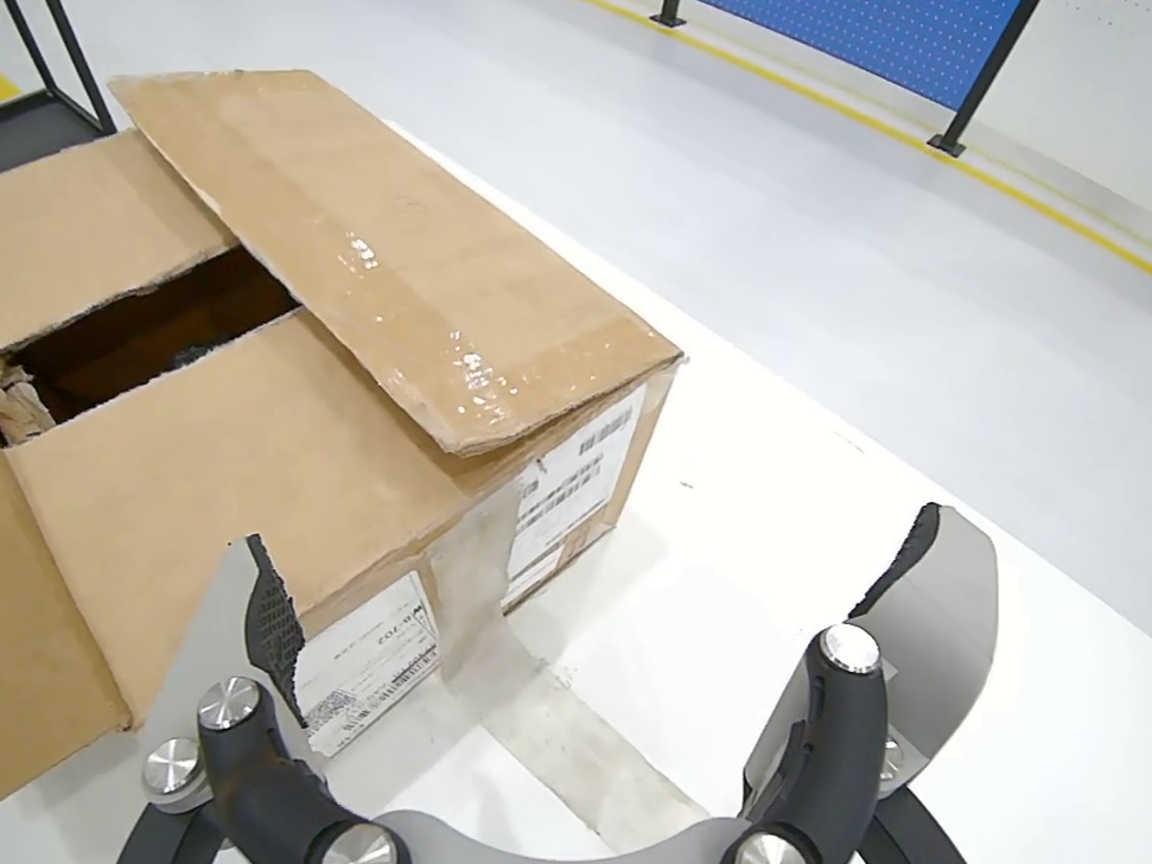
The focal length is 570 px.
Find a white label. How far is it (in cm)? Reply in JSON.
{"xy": [574, 481], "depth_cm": 26.3}
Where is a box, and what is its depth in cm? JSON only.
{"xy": [221, 319], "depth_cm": 38.7}
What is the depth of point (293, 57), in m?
2.056
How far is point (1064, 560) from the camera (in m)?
1.225
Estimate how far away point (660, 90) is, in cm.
220.8
